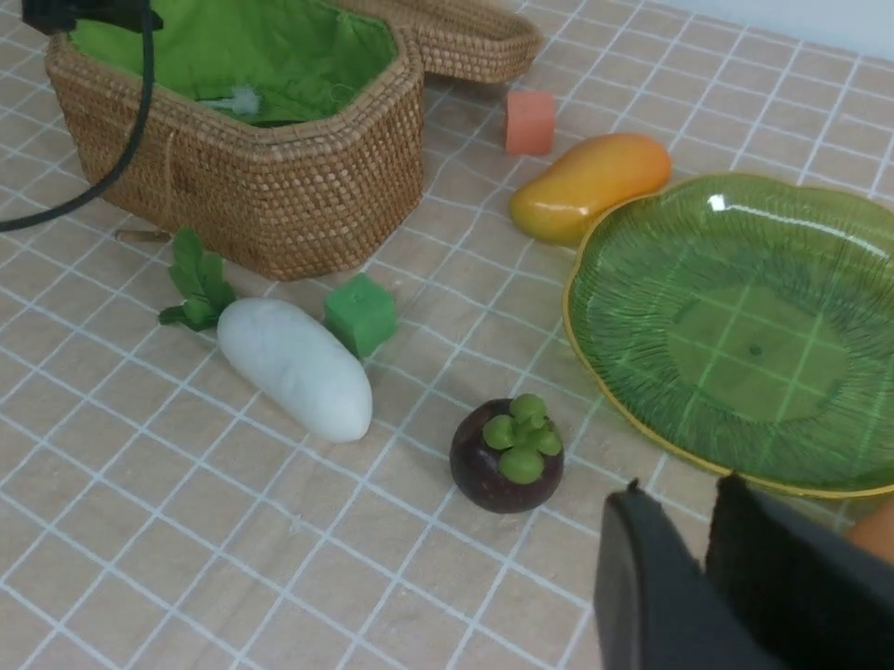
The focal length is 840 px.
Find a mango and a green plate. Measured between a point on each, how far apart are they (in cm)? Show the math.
Mango: pixel (614, 168), depth ≈ 59.0 cm
Green plate: pixel (746, 301), depth ≈ 57.0 cm
Gap in the image plane ≈ 12.4 cm
Depth gap = 59.0 - 57.0 = 2.0 cm
Distance = √(gap in the image plane² + depth gap²) = √(12.4² + 2.0²) = 12.6 cm
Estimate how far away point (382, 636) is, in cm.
45.0
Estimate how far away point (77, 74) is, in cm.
57.8
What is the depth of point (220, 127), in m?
0.527
